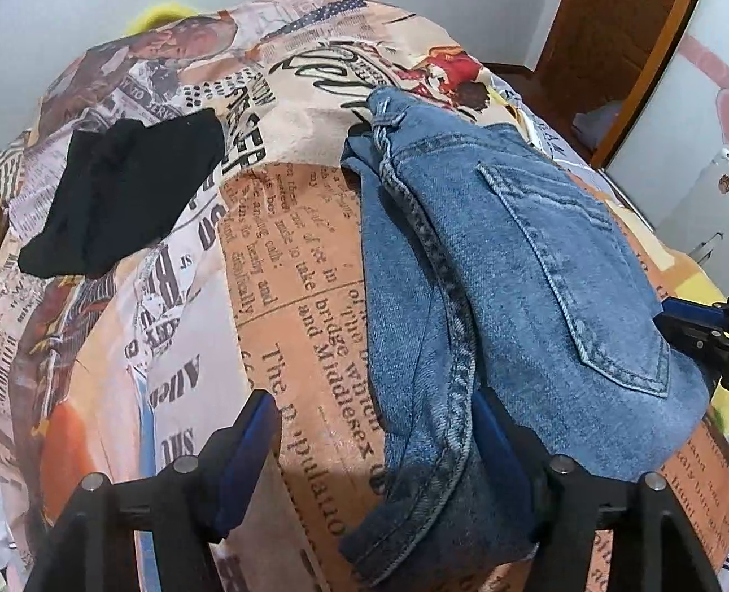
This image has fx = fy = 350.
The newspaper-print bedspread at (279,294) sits 168 mm from the camera.
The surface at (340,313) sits 158 mm from the camera.
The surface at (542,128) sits 459 mm from the camera.
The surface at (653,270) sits 280 mm from the camera.
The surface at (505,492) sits 77 mm from the camera.
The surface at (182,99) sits 424 mm from the camera.
